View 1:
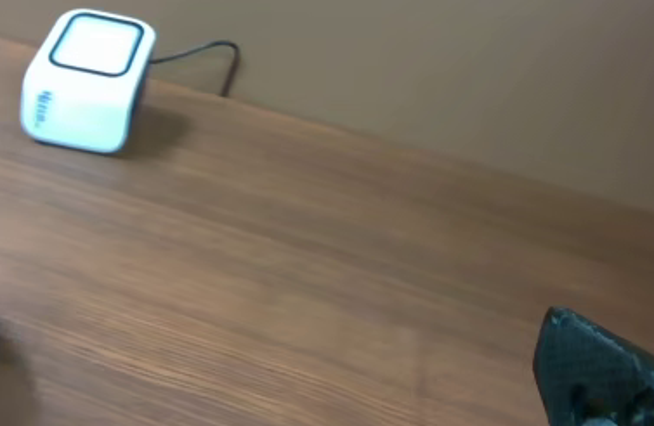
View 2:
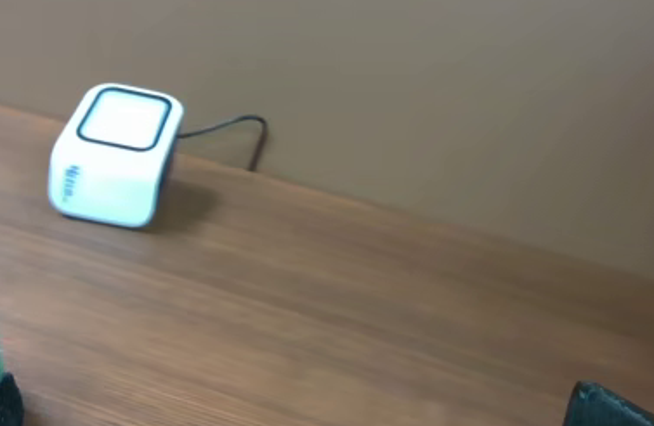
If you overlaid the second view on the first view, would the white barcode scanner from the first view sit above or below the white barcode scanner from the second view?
Above
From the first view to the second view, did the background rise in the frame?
No
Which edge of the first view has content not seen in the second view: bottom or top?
Bottom
